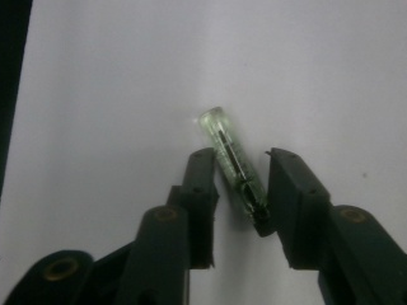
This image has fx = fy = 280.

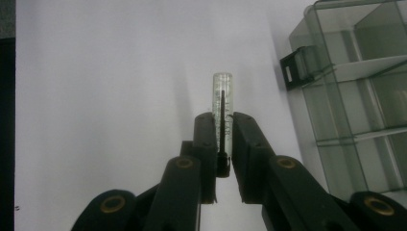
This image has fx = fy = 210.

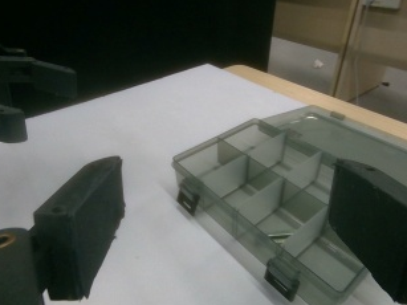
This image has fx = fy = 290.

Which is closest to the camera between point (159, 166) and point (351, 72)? point (159, 166)
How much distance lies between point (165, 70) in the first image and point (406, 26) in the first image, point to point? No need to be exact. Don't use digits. ten centimetres
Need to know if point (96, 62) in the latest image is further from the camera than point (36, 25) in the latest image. yes
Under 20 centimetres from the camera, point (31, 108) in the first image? yes
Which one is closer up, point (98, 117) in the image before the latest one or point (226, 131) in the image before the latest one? point (226, 131) in the image before the latest one
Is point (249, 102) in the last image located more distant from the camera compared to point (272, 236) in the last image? yes
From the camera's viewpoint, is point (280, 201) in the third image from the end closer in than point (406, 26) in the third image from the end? yes
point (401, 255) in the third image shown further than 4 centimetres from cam yes
